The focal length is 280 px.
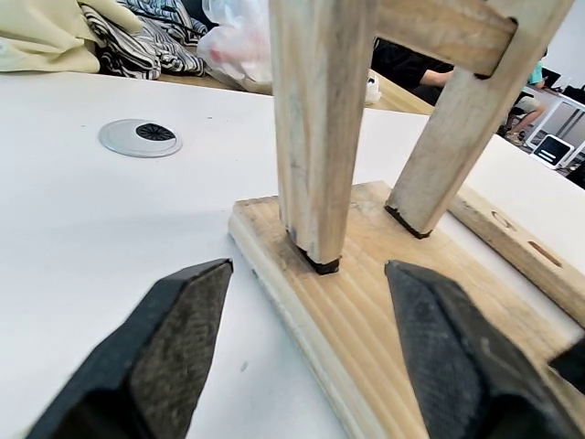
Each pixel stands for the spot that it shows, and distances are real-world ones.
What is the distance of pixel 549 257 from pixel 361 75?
0.258 metres

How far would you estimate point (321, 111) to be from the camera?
87mm

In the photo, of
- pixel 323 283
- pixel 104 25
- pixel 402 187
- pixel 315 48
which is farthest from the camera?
pixel 104 25

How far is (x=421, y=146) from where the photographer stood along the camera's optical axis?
0.590ft

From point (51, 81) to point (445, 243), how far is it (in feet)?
1.207

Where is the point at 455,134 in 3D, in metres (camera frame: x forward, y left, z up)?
(0.161, -0.090, 0.062)

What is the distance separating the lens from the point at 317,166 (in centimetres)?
9.9

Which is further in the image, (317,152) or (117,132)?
(117,132)

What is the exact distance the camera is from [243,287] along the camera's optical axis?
0.156 meters

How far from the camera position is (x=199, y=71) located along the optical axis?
397 millimetres

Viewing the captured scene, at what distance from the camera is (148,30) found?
374 mm

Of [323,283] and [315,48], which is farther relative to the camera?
[323,283]

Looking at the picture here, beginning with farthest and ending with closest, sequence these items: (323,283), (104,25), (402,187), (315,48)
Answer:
1. (104,25)
2. (402,187)
3. (323,283)
4. (315,48)

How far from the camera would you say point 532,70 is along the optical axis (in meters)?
0.131

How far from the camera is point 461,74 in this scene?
14.7 cm

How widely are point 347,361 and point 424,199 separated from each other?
0.407 ft

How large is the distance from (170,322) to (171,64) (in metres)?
0.423

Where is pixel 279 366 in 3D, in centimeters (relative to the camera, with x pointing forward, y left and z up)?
(13.1, 1.0, -6.0)

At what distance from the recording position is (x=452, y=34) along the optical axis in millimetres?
114

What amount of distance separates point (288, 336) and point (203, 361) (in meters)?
0.073

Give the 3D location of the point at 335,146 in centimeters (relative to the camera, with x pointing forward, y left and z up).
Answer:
(9.4, -1.2, 3.2)

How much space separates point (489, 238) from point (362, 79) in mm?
238
